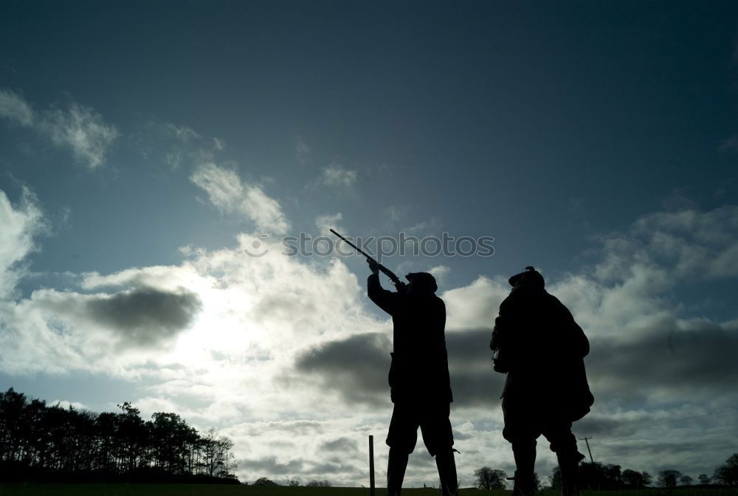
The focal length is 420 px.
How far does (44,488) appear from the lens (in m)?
21.0

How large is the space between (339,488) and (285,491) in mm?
7445

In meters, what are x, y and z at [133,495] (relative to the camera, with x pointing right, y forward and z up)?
(-9.31, 16.81, -9.81)

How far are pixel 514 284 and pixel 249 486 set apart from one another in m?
33.1

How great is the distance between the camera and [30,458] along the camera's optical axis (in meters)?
73.0

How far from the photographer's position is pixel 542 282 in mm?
5516

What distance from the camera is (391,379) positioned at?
495 cm

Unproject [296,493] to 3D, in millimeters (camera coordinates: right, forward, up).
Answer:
(-3482, 20328, -11752)

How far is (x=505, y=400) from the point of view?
496 centimetres

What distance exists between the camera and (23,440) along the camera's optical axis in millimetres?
69750

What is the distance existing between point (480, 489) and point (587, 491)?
21.6 meters

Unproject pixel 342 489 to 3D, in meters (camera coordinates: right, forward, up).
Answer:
(-1.72, 27.09, -15.43)

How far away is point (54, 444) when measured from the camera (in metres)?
76.0

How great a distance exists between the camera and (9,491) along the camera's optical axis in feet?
54.4

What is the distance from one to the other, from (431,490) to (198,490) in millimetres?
12877

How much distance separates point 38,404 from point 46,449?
31.2 ft

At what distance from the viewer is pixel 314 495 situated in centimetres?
1841
